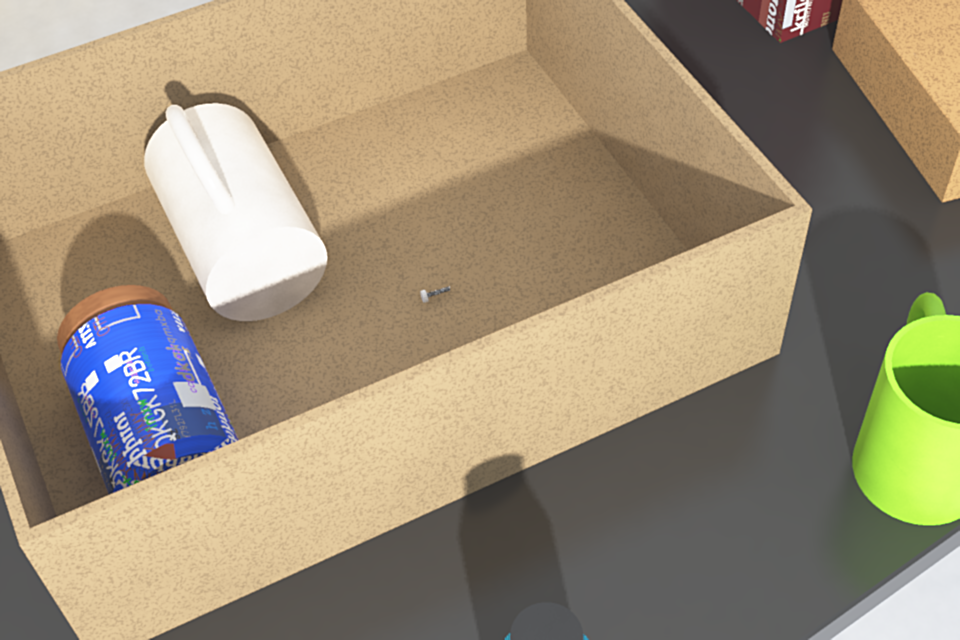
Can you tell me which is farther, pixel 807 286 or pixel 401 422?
pixel 807 286

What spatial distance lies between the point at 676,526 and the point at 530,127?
0.301 metres

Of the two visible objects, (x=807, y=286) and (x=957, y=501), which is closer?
(x=957, y=501)

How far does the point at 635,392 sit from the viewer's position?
71.6 cm

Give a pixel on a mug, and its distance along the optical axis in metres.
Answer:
(233, 212), 0.742 metres

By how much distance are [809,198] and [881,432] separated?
21.4 centimetres

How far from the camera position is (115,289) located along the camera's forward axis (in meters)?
0.718

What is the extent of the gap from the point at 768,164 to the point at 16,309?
442mm

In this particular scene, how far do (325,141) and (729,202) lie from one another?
0.281m

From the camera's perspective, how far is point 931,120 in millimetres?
812

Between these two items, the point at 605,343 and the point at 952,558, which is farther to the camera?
the point at 952,558

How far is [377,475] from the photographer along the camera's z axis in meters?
0.657

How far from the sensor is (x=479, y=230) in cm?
82.2

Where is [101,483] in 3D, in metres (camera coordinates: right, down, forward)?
(-0.203, 0.087, 0.721)

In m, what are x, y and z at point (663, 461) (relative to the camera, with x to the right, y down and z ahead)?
(0.098, 0.076, 0.720)

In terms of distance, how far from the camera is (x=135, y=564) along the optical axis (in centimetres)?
61.6

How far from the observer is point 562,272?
0.799 m

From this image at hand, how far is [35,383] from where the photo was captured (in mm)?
764
